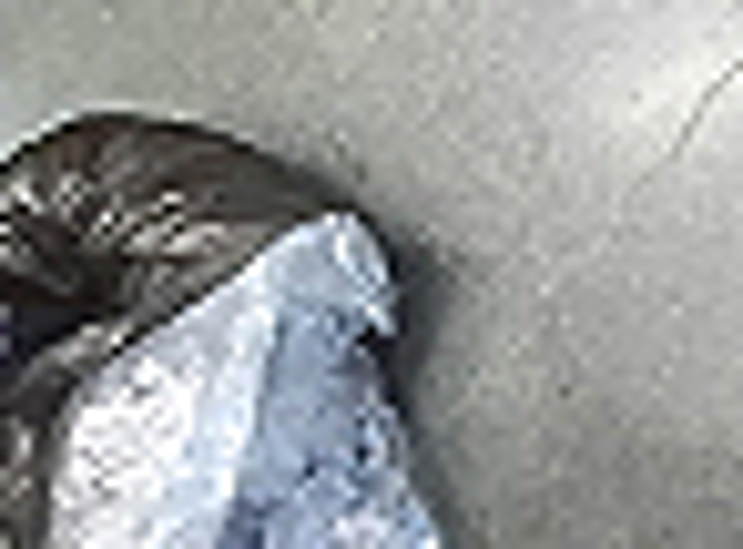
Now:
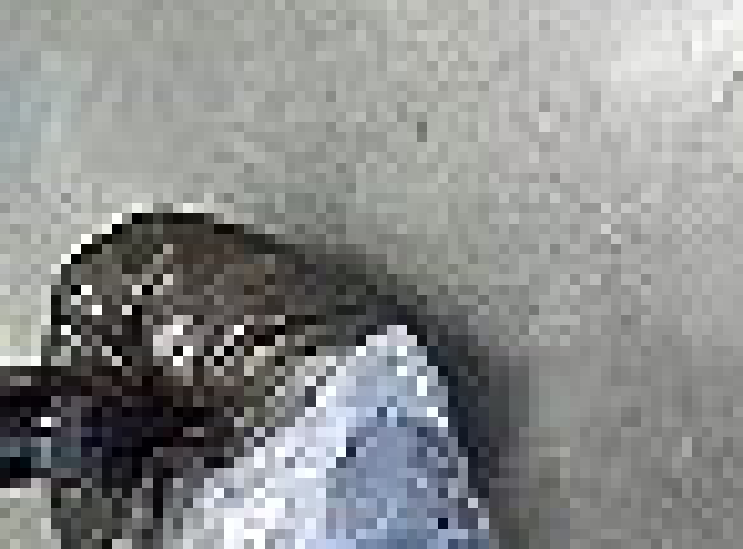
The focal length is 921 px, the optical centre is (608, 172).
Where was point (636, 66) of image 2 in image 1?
[584, 112]
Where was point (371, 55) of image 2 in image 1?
[315, 92]
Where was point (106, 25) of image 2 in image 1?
[56, 52]
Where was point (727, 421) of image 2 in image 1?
[667, 502]
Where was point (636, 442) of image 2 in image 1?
[569, 519]
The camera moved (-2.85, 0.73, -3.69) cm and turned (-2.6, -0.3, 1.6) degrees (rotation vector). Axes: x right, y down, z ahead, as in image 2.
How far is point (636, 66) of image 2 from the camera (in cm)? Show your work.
Match in image 1: (584, 112)
Lens distortion: small
Corrected for the turn = (584, 112) rotated by (2.6, 0.3, -1.6) degrees = (586, 71)
Parallax in x = 586 - 636 = -50 px
Pixels from centre = 586 - 608 = -22 px
Depth = (focal length * move right - pixels from centre * move ahead) / parallax = (921 * (-2.85) - (-22) * (-3.69)) / (-50) = (-2624.85 - 81.18) / (-50) = -2706.03 / (-50) = 54.1 cm
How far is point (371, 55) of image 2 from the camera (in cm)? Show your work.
Match in image 1: (315, 92)
Lens distortion: small
Corrected for the turn = (315, 92) rotated by (2.6, 0.3, -1.6) degrees = (316, 58)
Parallax in x = 316 - 371 = -55 px
Pixels from centre = 316 - 608 = -292 px
Depth = (focal length * move right - pixels from centre * move ahead) / parallax = (921 * (-2.85) - (-292) * (-3.69)) / (-55) = (-2624.85 - 1077.48) / (-55) = -3702.33 / (-55) = 67.3 cm
